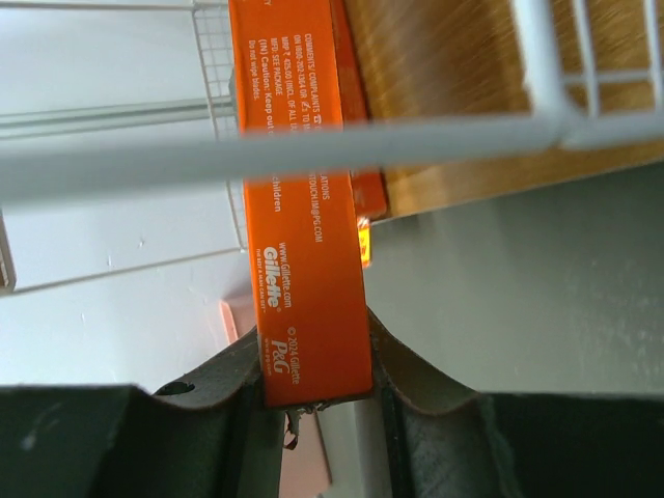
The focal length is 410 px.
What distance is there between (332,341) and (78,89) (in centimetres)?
67.4

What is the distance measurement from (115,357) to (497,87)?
2.429 ft

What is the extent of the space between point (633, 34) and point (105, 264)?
750 mm

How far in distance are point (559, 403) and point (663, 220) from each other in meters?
0.108

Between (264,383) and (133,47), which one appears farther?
(133,47)

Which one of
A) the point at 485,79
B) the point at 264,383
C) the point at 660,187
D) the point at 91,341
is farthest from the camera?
the point at 91,341

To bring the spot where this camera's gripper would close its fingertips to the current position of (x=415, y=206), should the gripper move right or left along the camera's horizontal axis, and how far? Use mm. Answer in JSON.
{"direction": "right", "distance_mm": 45}

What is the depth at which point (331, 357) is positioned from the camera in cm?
8.7

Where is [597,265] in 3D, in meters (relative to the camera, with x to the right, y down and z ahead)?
(0.087, 0.004, 0.131)

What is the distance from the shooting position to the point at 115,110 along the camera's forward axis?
26.36 inches

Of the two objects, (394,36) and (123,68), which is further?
(123,68)

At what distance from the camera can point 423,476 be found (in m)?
0.054

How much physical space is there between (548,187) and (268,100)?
10.5cm

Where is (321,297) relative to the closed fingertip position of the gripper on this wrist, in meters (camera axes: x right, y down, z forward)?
(0.001, -0.011, -0.062)

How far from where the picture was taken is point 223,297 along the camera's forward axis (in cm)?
75.5

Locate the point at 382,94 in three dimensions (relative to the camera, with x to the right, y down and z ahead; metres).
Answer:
(0.026, -0.080, 0.206)

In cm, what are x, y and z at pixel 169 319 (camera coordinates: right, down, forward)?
(-29.0, 11.9, 72.3)

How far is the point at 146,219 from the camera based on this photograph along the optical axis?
70.7 cm

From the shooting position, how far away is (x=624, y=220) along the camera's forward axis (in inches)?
4.74

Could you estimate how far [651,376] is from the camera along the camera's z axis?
123 millimetres

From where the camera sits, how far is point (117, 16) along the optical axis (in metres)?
0.443

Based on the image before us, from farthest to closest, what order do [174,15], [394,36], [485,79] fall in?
[174,15] → [394,36] → [485,79]

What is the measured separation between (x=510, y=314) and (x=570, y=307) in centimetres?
3.1

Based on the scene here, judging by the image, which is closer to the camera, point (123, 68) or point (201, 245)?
point (123, 68)

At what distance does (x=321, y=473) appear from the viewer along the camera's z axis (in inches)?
22.35

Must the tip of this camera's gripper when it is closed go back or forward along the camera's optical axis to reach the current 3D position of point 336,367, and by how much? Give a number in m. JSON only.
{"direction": "back", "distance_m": 0.062}

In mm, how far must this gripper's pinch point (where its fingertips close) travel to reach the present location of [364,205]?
85
